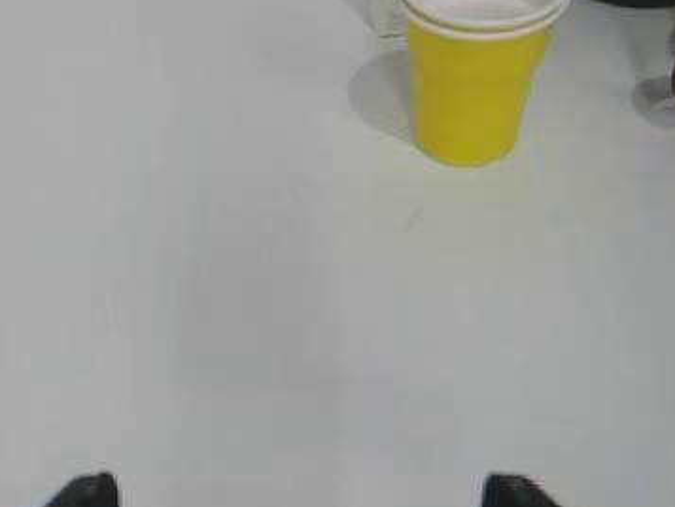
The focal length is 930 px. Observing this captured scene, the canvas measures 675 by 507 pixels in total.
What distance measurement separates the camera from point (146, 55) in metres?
0.507

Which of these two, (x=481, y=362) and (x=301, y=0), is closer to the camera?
(x=481, y=362)

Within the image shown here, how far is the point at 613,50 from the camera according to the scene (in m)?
0.504

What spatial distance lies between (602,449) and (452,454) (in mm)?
52

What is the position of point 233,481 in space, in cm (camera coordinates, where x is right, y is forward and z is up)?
(-3.6, 32.0, -8.0)

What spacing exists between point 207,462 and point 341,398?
2.18 inches

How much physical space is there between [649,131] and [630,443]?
0.180 metres

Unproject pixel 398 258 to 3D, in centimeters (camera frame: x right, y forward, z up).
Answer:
(2.6, 39.7, -0.2)

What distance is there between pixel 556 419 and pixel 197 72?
268 mm

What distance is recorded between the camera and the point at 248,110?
1.548 feet

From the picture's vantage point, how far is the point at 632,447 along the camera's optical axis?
330 mm

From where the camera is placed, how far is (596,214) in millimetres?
415

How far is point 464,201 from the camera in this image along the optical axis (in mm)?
422

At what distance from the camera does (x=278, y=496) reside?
316mm

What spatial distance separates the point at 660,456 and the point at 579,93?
211 millimetres

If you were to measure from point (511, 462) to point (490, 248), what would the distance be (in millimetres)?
105

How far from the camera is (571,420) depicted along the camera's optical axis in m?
0.338

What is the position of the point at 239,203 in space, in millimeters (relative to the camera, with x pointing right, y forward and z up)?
(-45, 422, 23)

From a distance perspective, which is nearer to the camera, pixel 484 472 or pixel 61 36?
pixel 484 472

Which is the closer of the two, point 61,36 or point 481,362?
point 481,362

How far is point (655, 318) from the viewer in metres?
0.372
